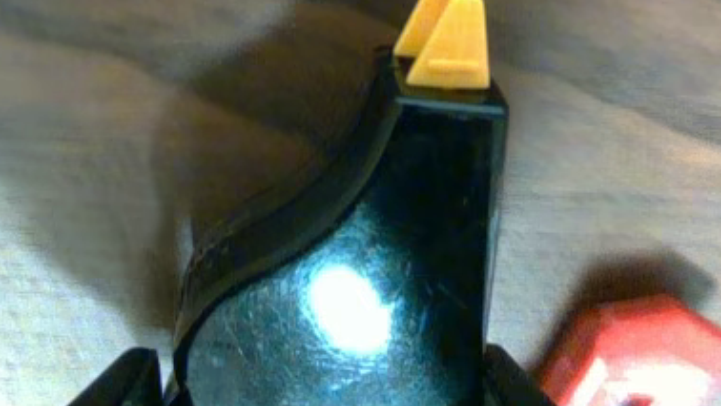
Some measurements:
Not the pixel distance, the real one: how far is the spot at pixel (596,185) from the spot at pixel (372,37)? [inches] 1.6 inches
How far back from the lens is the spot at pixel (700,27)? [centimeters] 7.7 centimeters
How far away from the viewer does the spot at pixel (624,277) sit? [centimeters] 10.4 centimeters
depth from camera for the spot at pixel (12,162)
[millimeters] 76 millimeters
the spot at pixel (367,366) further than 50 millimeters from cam Yes
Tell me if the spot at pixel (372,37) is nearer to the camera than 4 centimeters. No
